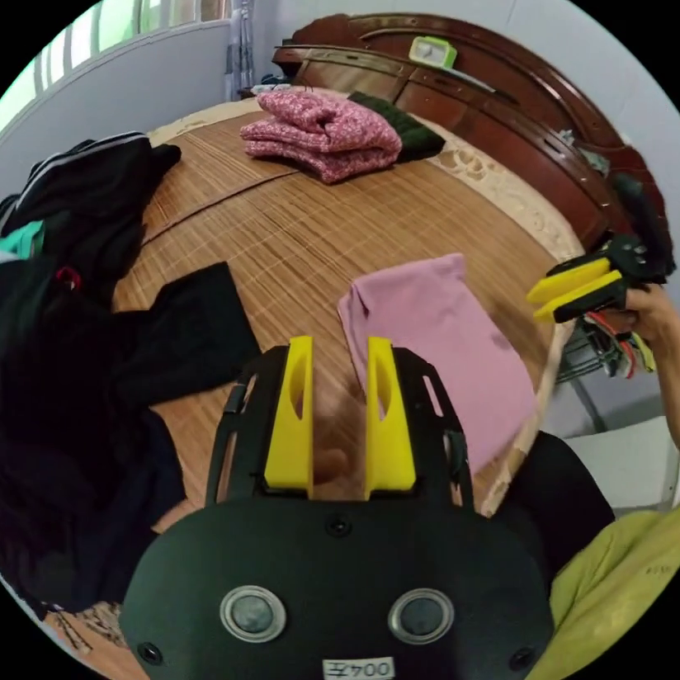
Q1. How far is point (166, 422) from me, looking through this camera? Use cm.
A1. 30.5 cm

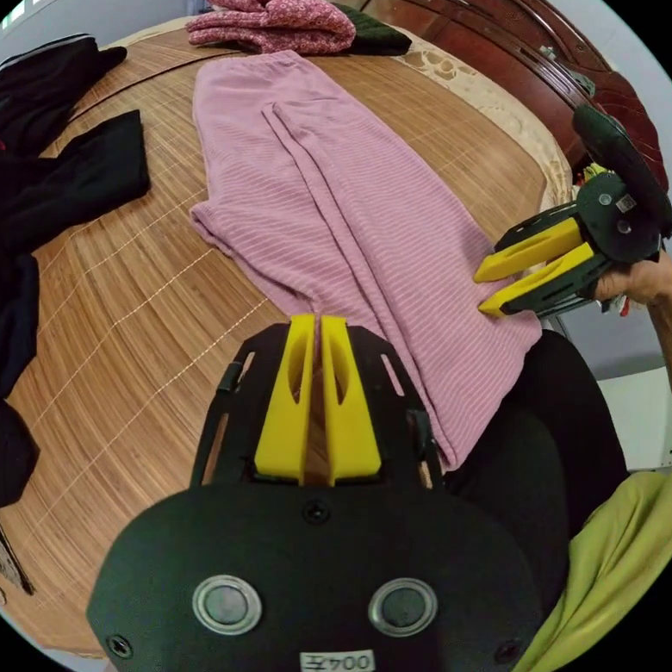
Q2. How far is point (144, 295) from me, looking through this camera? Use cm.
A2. 20.3 cm

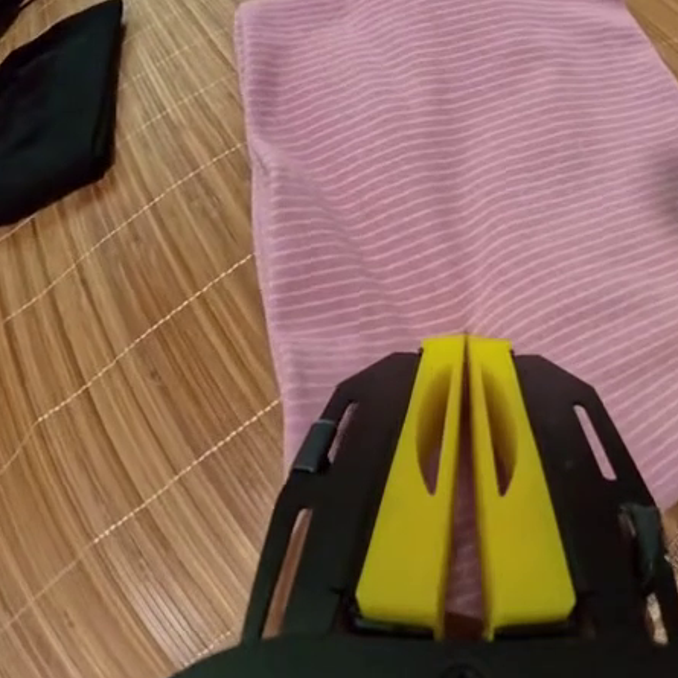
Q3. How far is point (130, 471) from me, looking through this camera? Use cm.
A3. 24.6 cm

